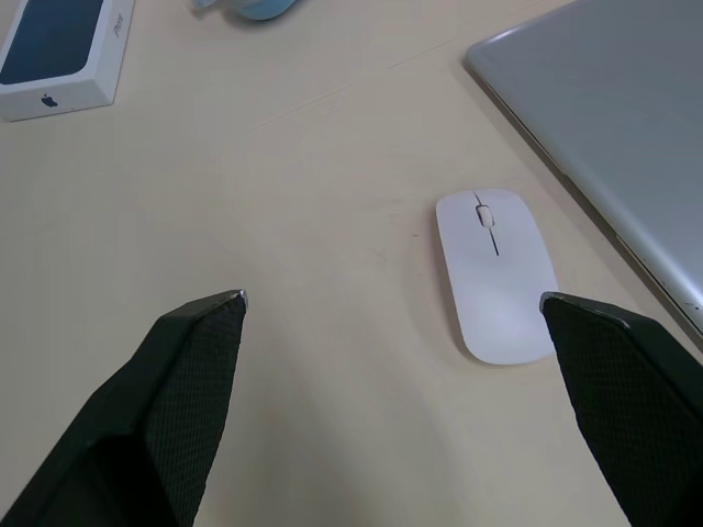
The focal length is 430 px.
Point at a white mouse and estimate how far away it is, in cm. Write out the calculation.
Pixel: (499, 264)
Opposite edges: (451, 287), (552, 264)
Size in the image = sqrt((552 - 451)**2 + (287 - 264)**2) = 104 px
Physical size ~ 5.3 cm
Distance = focal length * physical size / size in the image = 430 * 5.3 / 104 = 21.9 cm
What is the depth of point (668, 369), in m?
0.063
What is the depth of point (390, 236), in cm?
25.8
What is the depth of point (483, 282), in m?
0.226
